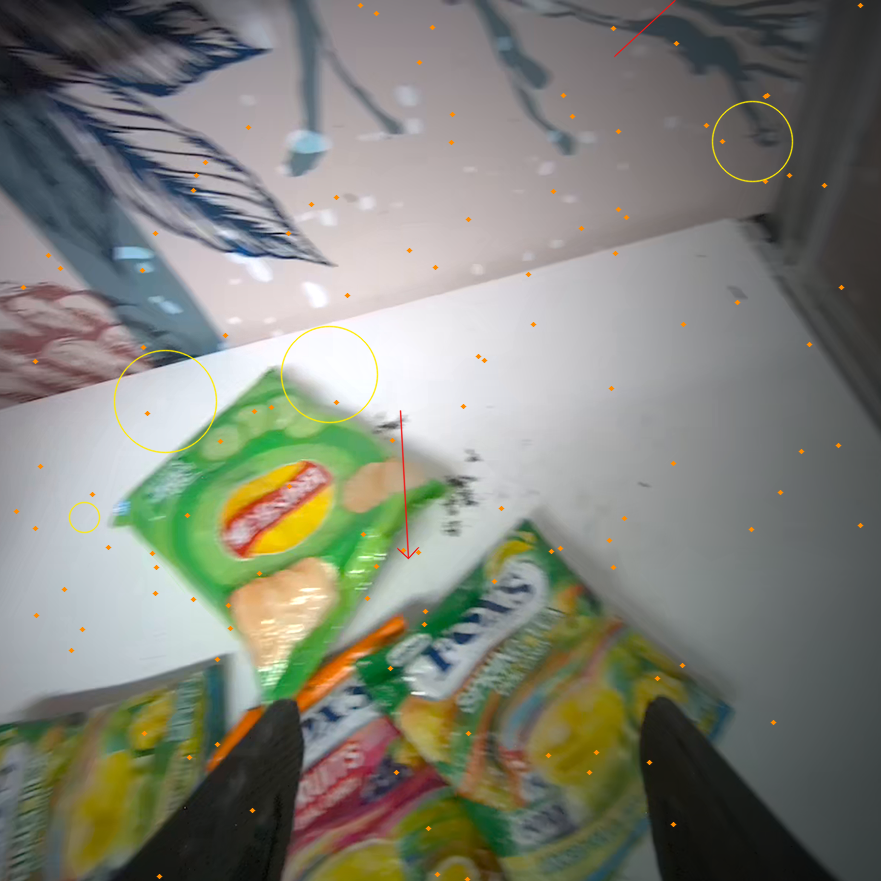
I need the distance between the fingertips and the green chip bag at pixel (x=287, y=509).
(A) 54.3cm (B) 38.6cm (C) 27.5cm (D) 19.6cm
(C)
